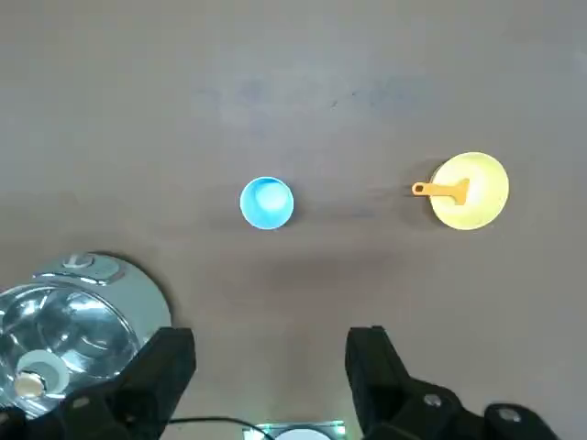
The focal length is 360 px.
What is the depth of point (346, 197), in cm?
58.7
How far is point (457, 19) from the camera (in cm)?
52.6
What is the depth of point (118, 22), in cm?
53.3
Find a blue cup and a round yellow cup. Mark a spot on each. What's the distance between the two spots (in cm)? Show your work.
Blue cup: pixel (266, 199), depth ≈ 57.9 cm
Round yellow cup: pixel (488, 192), depth ≈ 56.0 cm
Offset across the image ≈ 35.4 cm
Depth offset = 57.9 - 56.0 = 1.9 cm
Distance = √(offset across the image² + depth offset²) = √(35.4² + 1.9²) = 35.5 cm
